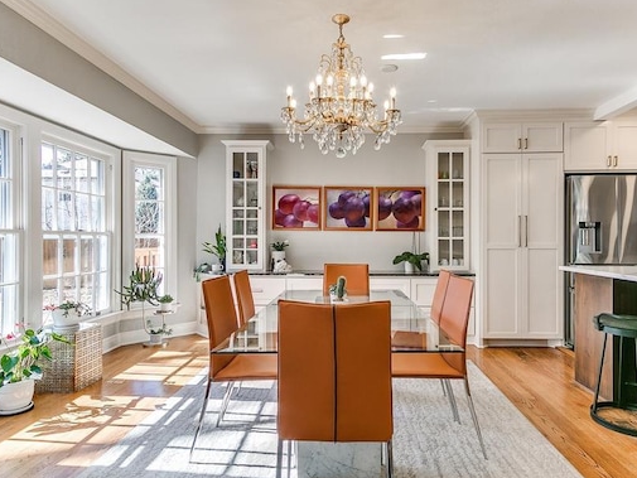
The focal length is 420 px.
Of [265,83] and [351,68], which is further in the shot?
[265,83]

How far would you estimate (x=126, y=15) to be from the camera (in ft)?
8.62

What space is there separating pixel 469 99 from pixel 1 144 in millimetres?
3961

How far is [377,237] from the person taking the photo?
5149mm

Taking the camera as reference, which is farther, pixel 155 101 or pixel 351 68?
pixel 155 101

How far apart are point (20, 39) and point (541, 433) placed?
12.4 feet

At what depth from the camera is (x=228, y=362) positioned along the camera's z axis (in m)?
2.50

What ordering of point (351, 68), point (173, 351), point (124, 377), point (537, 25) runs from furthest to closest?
point (173, 351) > point (124, 377) > point (351, 68) > point (537, 25)

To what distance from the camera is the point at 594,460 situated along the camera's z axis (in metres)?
2.13

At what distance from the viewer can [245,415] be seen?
283cm

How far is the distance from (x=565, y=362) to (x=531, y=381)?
30.2 inches

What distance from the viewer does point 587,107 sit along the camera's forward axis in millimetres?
4199

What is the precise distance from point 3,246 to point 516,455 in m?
3.83

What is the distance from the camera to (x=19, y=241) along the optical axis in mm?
3483

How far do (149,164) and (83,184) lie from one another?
794 mm

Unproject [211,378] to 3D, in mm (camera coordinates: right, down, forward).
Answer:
(-569, 752, 2294)

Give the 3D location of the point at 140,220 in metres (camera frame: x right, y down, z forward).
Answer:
(-1.99, -0.21, 4.90)

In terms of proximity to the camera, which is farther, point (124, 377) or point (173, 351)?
point (173, 351)

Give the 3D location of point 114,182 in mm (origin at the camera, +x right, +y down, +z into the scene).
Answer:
(-2143, -597, 4628)

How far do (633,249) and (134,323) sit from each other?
5349mm

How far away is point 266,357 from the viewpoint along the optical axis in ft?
8.54

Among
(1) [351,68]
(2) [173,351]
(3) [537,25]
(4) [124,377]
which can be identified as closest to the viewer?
(3) [537,25]

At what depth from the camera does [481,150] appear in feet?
14.5
